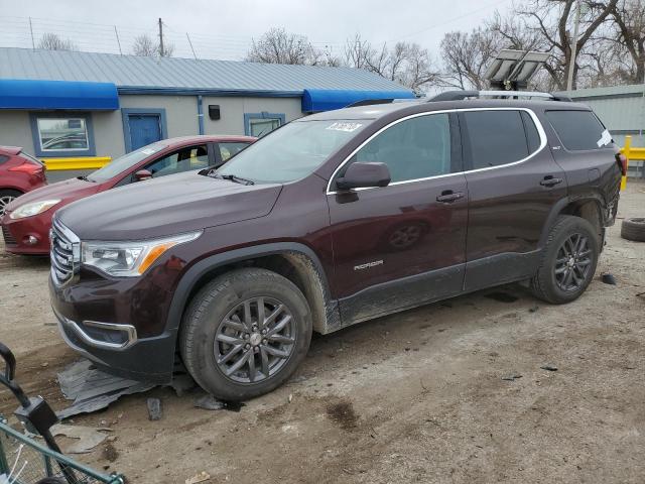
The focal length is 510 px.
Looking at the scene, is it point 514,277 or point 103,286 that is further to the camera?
point 514,277

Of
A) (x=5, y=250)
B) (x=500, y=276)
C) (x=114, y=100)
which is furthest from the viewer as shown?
(x=114, y=100)

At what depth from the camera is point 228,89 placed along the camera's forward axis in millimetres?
16750

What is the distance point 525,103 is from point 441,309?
2.00 metres

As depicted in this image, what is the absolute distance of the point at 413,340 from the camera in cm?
409

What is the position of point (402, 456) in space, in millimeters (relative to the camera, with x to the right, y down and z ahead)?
(420, 1124, 2666)

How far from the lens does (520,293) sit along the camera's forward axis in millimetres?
5117

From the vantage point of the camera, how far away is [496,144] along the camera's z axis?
4.21 m

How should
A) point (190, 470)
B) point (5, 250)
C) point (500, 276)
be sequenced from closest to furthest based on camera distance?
point (190, 470), point (500, 276), point (5, 250)

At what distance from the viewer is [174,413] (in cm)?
313

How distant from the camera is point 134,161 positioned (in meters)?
6.49

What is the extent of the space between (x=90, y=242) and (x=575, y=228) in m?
4.00

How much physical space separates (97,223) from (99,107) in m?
13.2

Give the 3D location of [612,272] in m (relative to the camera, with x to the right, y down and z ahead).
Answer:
(3.26, 0.35, 5.72)

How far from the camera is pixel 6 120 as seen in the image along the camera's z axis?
46.3 ft

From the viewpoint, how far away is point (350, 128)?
12.2 feet

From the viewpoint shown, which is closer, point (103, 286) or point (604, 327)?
point (103, 286)

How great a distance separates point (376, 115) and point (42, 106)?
13263 millimetres

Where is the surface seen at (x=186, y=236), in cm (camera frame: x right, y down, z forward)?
(-78, -3, 291)

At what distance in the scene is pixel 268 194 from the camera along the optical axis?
10.6 ft

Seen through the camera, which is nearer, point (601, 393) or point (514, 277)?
point (601, 393)

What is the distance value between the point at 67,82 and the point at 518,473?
50.3 ft

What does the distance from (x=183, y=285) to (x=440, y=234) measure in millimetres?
1922
